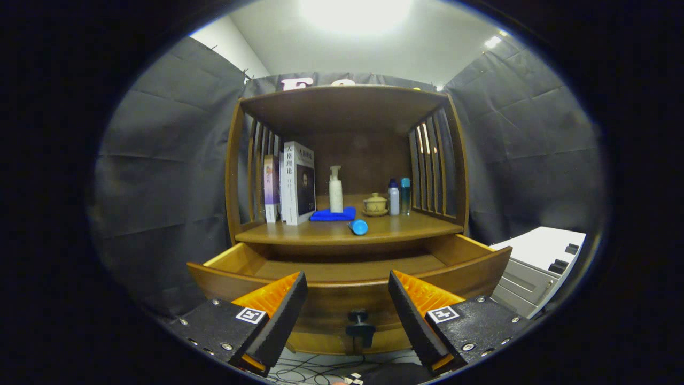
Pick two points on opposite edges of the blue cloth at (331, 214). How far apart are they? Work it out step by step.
Physical span ≈ 13.2 cm
Opposite edges: (312, 214), (355, 214)
Apparent span = 355 − 312 = 43 px
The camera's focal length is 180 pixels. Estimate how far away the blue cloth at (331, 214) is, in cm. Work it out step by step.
Distance from the camera = focal length × physical span / apparent span = 180 × 13.2 / 43 = 55.3 cm
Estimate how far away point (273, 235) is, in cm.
36.4
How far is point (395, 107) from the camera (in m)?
0.430
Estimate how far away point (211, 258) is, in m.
0.731
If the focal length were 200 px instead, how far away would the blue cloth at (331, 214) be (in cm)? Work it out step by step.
Distance from the camera = focal length × physical span / apparent span = 200 × 13.2 / 43 = 61.4 cm
